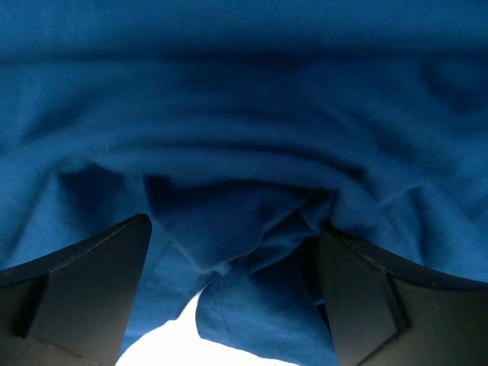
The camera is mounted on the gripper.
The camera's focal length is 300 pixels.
How far must the arm move sideways so the gripper is aligned with the fabric at 248,122?
Answer: 0.8 centimeters right
How far does the TCP still need to travel forward to reach the level of the fabric at 248,122?
Answer: 1.3 centimeters
